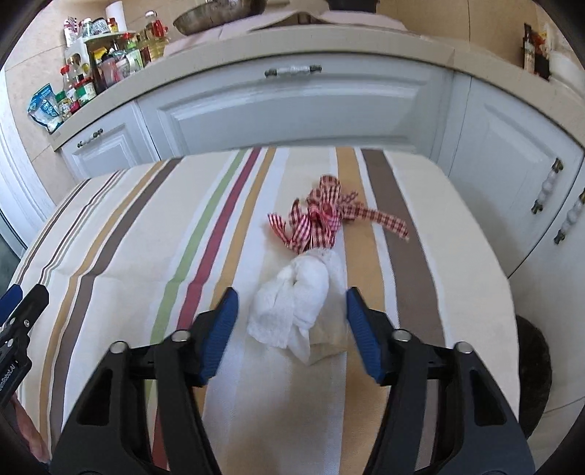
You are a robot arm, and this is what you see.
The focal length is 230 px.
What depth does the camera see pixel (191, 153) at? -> The camera sees pixel (191, 153) at a depth of 523 mm.
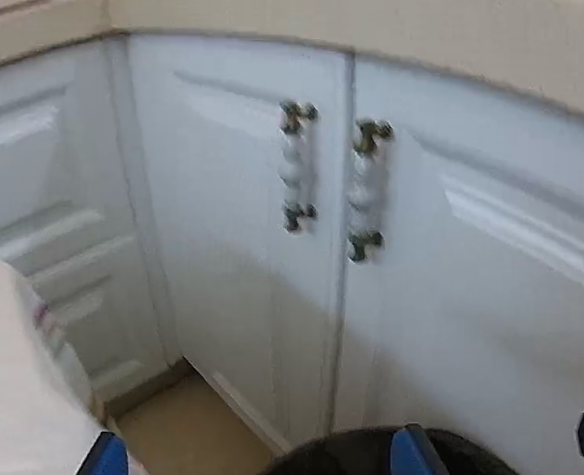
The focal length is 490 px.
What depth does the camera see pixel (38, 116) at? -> The camera sees pixel (38, 116) at a depth of 566 mm.
